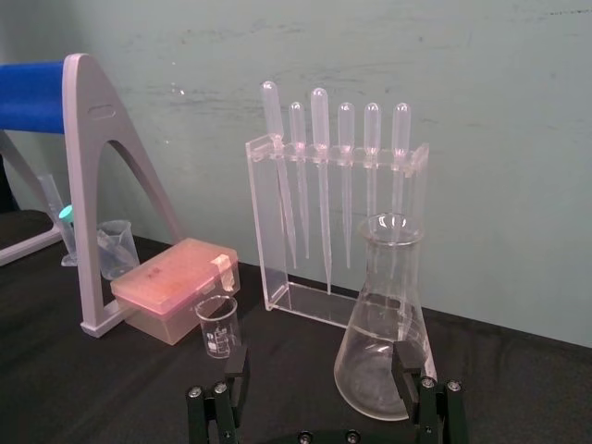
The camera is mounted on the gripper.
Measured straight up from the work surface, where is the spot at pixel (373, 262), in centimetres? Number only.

12.8

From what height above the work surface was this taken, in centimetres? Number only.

26.7

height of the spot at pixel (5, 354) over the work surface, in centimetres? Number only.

0.0

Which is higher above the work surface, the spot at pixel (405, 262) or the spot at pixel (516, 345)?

spot at pixel (405, 262)

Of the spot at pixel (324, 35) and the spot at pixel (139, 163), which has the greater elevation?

spot at pixel (324, 35)

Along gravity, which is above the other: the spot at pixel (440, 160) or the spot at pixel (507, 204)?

spot at pixel (440, 160)

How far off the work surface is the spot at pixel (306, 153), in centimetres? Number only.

17.8

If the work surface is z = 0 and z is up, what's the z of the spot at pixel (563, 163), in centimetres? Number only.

10.1

